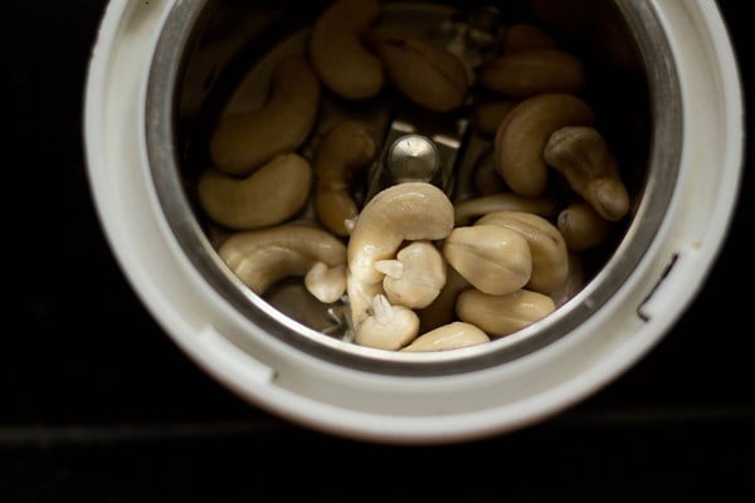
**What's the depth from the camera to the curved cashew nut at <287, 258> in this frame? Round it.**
Roughly 23 cm.

